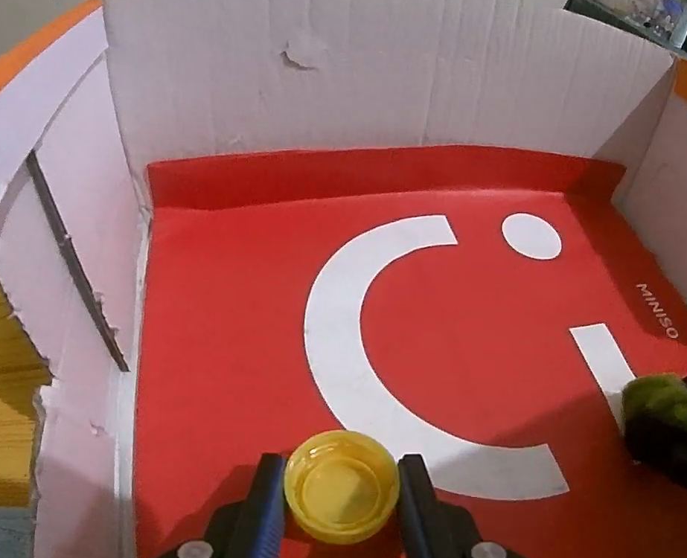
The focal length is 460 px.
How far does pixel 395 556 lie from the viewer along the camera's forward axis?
0.11 metres

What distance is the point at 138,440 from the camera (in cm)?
12.7

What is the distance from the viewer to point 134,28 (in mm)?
140

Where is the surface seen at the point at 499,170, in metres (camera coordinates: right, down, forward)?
(0.080, -0.058, 0.223)

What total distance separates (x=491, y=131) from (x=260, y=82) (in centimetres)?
11.0

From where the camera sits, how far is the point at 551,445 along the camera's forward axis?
0.447 ft

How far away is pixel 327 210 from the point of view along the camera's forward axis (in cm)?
20.9

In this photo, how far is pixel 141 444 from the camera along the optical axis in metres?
0.13

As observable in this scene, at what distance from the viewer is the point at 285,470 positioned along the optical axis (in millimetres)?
110

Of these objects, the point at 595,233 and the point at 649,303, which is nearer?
the point at 649,303

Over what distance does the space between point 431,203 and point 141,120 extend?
0.14 meters

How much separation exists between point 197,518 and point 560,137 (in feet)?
0.77

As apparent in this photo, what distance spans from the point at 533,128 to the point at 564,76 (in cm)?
3.3

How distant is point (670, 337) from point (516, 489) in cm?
11.9

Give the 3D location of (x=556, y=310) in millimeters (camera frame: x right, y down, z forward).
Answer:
(91, 11, 181)

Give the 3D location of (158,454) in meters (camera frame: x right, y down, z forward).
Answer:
(-0.058, 0.052, 0.125)

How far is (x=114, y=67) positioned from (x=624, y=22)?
1120mm

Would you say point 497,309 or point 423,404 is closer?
point 423,404

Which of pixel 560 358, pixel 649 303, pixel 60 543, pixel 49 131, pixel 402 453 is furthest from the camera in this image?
pixel 649 303

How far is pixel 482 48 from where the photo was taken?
0.585 ft

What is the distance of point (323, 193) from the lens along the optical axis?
21.3 cm

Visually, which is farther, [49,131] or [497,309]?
[497,309]

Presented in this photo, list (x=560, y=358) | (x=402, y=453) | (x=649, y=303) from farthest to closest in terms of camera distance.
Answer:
(x=649, y=303)
(x=560, y=358)
(x=402, y=453)
